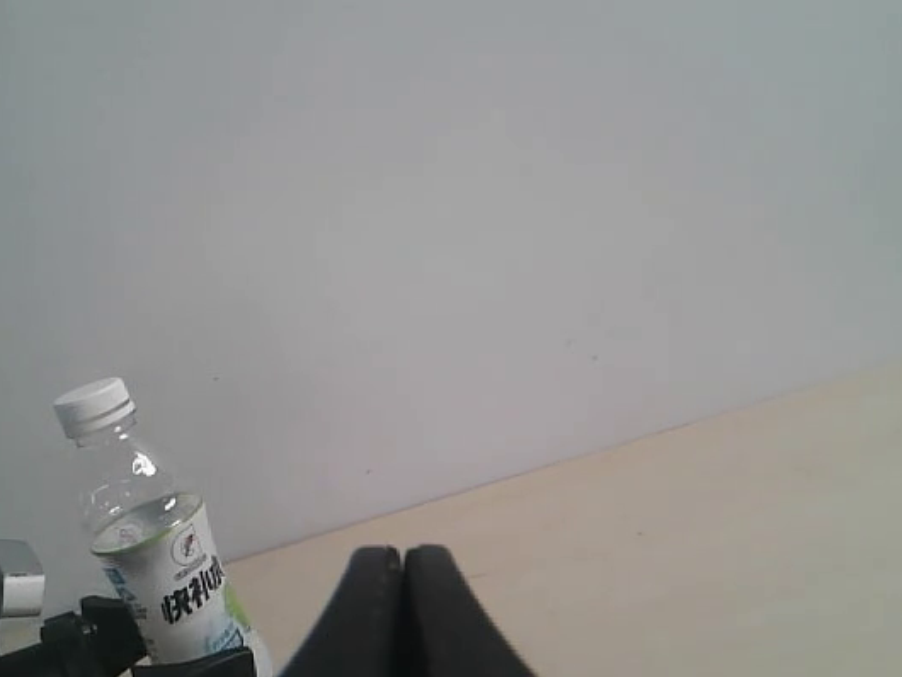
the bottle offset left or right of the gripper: Left: 12.0 cm.
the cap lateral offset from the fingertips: Left: 15.8 cm.
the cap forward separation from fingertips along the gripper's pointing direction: 31.4 cm.
